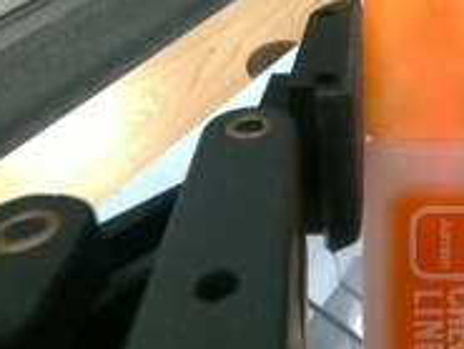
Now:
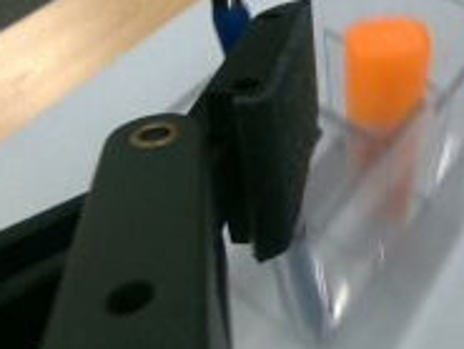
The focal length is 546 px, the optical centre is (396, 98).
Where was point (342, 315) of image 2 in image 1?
out of view
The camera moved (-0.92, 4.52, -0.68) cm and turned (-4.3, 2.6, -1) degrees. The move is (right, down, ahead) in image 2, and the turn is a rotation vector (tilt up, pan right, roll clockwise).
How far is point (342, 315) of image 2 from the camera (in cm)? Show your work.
Match in image 1: out of view, so can't triangulate
Estimated depth ≈ 22.4 cm
